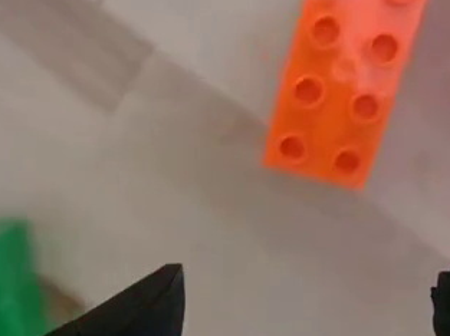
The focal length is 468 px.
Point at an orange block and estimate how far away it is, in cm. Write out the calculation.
Pixel: (351, 63)
Endpoints: (292, 44), (400, 78)
Span in pixels = √((400 - 292)² + (78 - 44)²) = 113 px
Real span ≈ 3.1 cm
Distance from the camera = focal length · real span / span in pixels = 468 · 3.1 / 113 = 12.8 cm
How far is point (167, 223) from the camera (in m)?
0.166
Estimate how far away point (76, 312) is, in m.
0.179
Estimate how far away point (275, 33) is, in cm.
14.4
